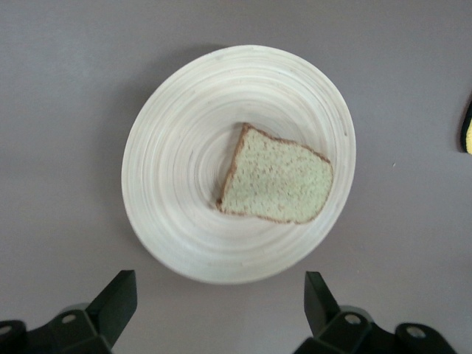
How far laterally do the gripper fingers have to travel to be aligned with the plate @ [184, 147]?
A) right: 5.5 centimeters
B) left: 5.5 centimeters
B) left: 5.5 centimeters
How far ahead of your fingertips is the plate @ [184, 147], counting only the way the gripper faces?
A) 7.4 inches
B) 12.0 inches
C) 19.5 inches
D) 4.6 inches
A) 7.4 inches
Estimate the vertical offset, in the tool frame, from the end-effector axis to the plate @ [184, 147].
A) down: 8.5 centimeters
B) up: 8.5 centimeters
B) up: 8.5 centimeters
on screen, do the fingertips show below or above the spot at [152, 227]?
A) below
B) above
A) below
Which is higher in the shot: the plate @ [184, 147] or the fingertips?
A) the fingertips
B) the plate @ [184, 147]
B) the plate @ [184, 147]
